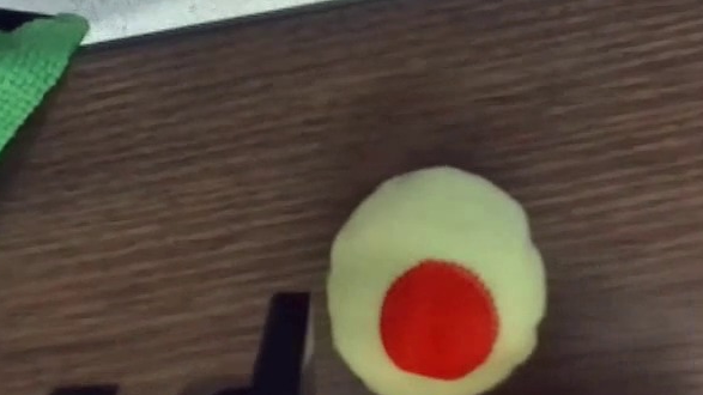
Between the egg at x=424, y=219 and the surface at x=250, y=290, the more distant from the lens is the surface at x=250, y=290.
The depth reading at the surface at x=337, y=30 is 201 mm.
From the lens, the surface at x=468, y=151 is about 210 mm away.
